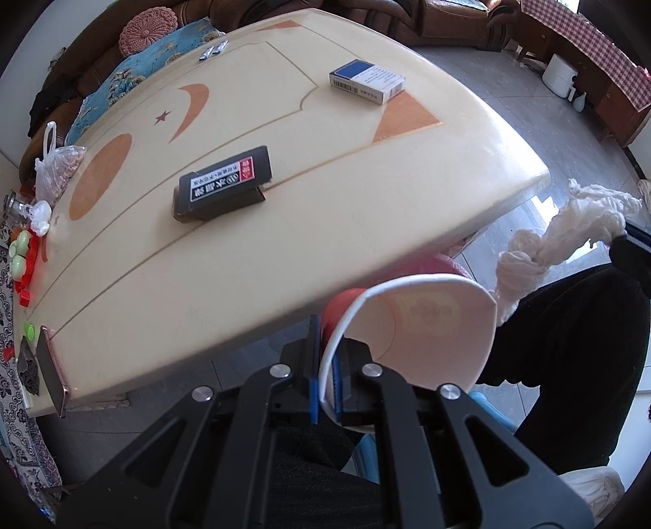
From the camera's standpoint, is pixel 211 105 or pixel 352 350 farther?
pixel 211 105

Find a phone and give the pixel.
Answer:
(52, 370)

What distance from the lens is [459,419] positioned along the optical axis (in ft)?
0.17

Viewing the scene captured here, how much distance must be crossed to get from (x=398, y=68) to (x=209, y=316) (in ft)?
1.38

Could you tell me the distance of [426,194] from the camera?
216 mm

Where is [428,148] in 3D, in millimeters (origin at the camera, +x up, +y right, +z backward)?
(121, 110, -233)

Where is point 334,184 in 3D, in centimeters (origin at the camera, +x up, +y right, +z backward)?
(7.3, 0.8, -22.8)

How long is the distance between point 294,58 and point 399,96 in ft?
0.69

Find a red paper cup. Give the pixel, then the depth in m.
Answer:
[423, 326], 0.120 m

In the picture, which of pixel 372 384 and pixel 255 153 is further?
pixel 255 153

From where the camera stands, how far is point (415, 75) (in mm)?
281

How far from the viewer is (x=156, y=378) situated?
200mm

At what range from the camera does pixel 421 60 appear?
297 millimetres

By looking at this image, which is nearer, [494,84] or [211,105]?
[211,105]

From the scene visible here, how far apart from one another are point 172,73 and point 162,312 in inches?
23.54

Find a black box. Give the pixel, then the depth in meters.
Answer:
(223, 187), 0.210 meters

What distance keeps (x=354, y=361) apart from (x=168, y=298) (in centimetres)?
20.9

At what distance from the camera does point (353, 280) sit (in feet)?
0.66

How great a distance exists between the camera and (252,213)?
8.98 inches

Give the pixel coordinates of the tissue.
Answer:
[569, 232]

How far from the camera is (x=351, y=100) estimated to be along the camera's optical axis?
0.27m

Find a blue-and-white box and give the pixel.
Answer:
(366, 81)
